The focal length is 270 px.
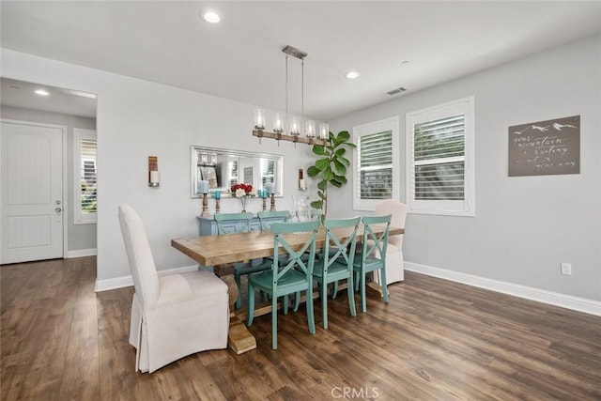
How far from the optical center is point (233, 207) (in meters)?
4.59

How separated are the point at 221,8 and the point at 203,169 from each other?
2429 mm

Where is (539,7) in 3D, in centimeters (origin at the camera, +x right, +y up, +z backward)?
(203, 164, -229)

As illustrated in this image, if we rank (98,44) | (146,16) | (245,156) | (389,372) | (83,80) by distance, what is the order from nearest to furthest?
(389,372) → (146,16) → (98,44) → (83,80) → (245,156)

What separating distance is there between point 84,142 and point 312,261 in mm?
5410

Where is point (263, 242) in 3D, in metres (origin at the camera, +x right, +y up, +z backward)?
(-0.34, -0.39, -2.46)

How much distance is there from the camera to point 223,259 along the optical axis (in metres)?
2.00

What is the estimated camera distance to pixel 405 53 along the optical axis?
119 inches

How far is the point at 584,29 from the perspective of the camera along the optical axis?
262cm

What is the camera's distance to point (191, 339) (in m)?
2.00

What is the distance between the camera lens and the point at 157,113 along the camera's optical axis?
3844 mm

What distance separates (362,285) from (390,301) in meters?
0.51

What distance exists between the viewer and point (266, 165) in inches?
196

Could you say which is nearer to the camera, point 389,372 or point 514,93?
point 389,372

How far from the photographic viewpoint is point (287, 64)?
3.28 metres

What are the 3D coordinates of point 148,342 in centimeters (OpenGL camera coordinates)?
(-102, -96, -182)

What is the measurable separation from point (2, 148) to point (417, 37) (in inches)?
255

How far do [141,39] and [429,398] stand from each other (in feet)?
12.6

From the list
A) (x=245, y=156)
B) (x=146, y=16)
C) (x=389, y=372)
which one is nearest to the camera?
(x=389, y=372)

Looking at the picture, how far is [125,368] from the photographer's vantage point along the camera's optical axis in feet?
6.19

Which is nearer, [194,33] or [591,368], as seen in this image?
[591,368]

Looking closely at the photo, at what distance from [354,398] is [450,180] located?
322 centimetres

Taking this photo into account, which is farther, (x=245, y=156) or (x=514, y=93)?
(x=245, y=156)
